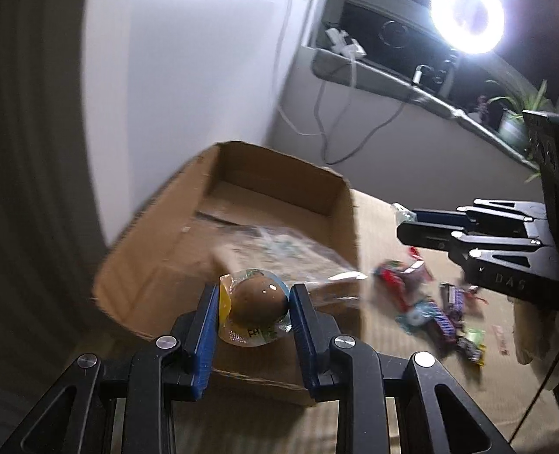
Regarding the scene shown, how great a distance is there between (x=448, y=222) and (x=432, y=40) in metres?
1.445

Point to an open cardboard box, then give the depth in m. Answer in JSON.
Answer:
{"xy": [330, 211], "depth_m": 0.344}

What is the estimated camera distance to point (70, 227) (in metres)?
0.157

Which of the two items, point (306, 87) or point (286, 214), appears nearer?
point (286, 214)

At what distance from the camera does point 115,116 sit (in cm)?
12.3

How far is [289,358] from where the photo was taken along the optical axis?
0.192m

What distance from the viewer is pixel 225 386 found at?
16.1 cm

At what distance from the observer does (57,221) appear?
158 mm

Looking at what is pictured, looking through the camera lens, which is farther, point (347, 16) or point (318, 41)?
point (347, 16)

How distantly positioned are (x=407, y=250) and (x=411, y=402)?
32.5 centimetres

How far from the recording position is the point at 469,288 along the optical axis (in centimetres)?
30.6

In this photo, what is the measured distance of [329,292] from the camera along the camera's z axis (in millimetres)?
163

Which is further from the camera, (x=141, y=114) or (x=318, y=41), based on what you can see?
(x=318, y=41)

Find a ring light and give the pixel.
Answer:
(466, 17)

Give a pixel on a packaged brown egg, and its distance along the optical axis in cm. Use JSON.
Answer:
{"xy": [258, 303], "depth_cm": 10.9}

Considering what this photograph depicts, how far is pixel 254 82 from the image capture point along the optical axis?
0.383m

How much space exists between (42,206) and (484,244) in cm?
31.9

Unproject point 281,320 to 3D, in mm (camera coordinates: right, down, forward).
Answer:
(1, 42, 115)

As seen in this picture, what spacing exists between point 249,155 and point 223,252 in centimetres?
17.1

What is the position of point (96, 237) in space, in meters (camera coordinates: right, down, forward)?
(-0.124, 0.008, 0.152)
